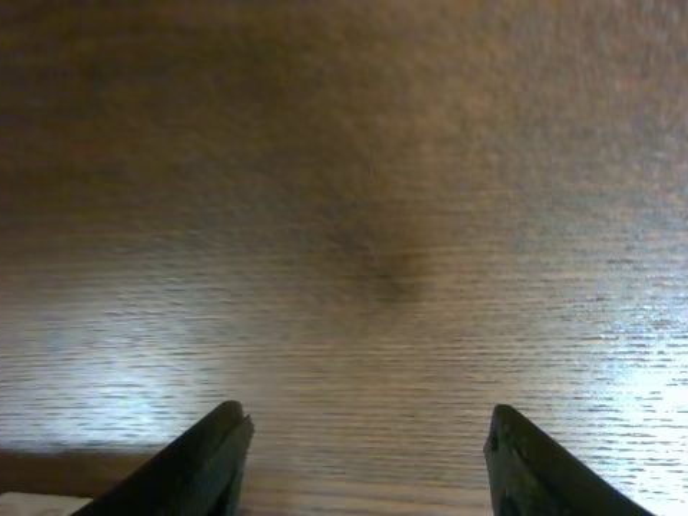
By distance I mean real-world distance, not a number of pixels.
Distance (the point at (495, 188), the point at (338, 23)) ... 2.0in
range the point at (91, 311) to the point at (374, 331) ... 3.3in
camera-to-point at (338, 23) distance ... 4.0in
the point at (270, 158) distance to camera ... 4.5in
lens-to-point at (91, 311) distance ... 5.5in
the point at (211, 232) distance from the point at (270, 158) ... 1.0in
